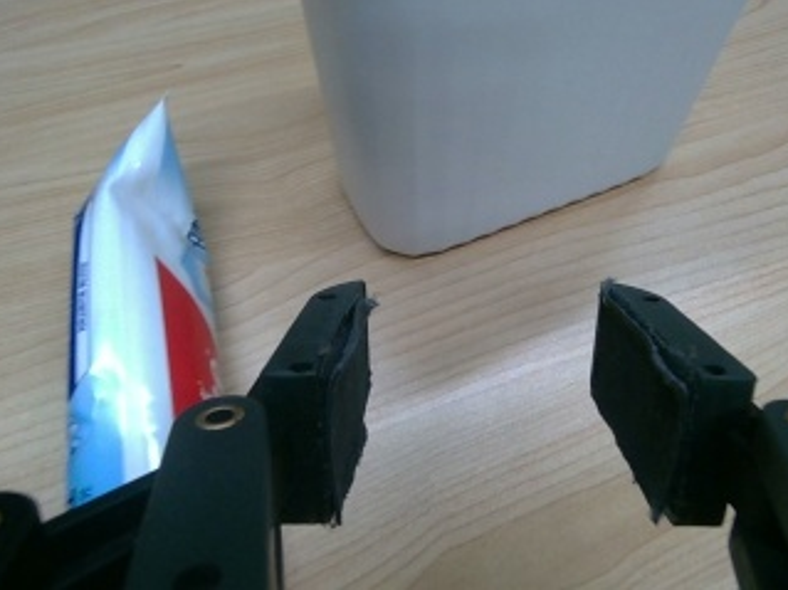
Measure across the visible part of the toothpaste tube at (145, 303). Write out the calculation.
Actual span ~ 4.0 cm
Edges: (72, 303), (211, 303)
Span in the image = 211 - 72 = 139 px
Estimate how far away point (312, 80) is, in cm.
27.7
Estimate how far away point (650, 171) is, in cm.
24.0
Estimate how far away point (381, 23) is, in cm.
12.9
